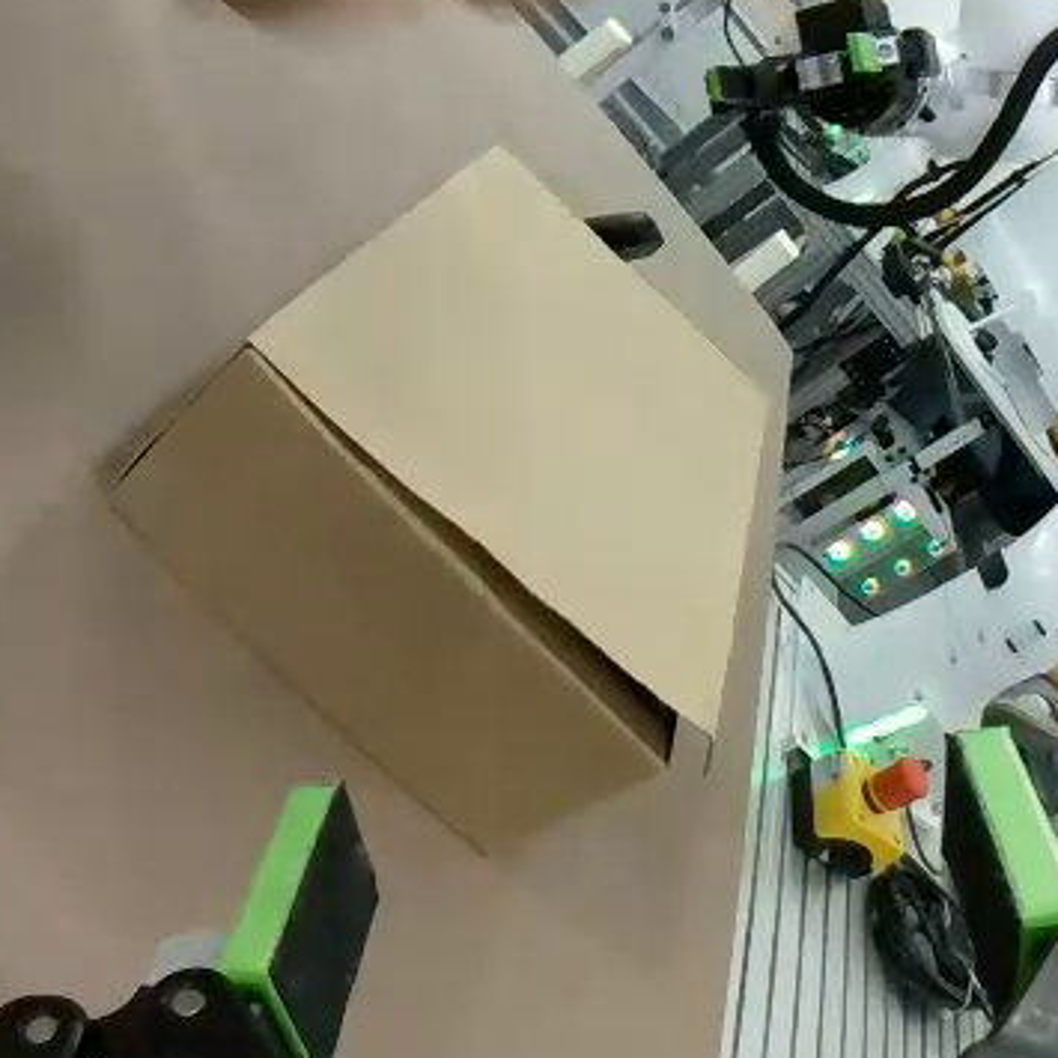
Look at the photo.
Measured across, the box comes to 184 mm.
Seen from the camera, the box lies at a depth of 310 mm.
